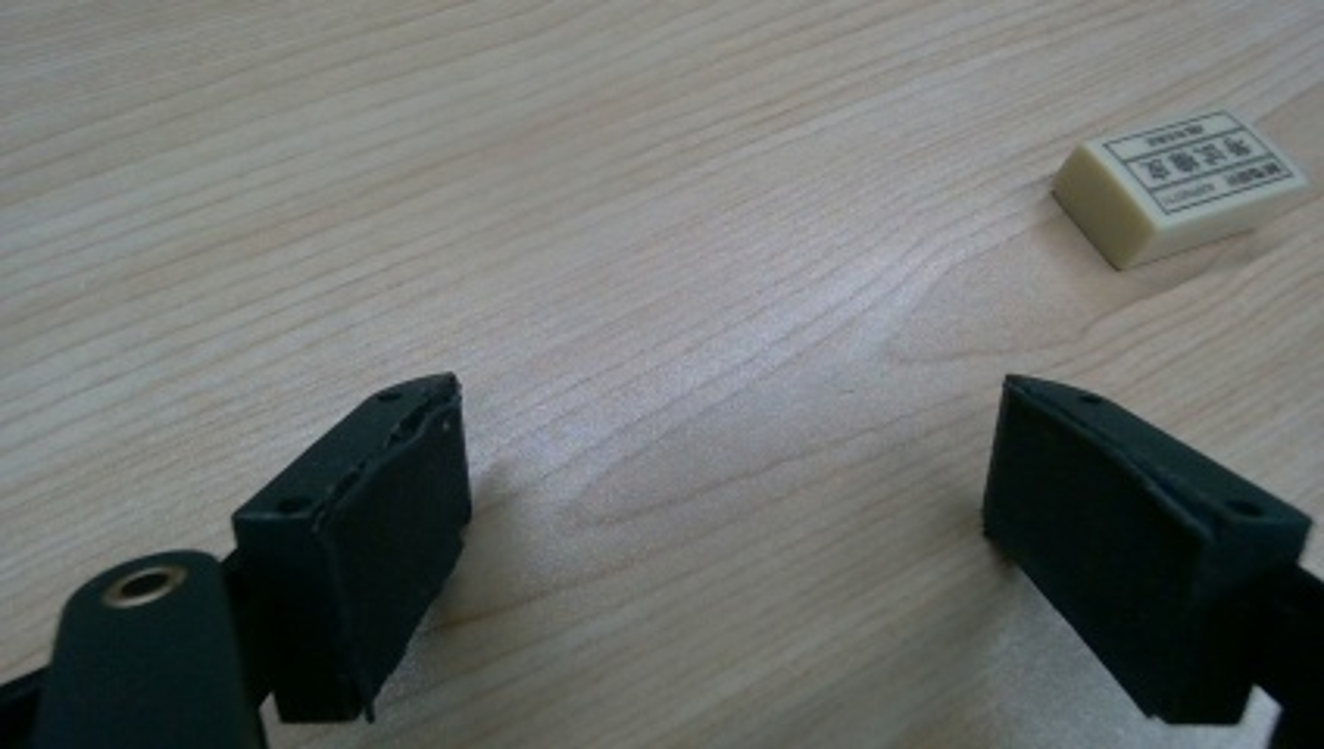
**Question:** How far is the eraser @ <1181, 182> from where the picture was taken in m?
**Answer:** 0.117 m

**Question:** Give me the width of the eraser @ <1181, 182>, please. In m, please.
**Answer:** 0.023 m

